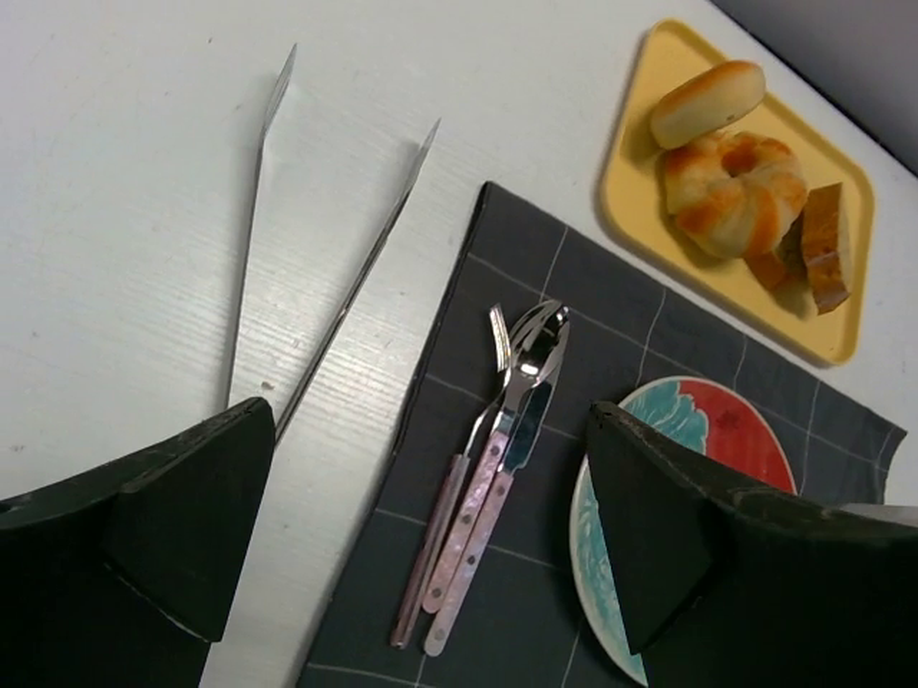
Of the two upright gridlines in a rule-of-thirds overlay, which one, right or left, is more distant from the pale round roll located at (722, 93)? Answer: Left
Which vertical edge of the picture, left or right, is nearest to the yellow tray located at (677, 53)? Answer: Right
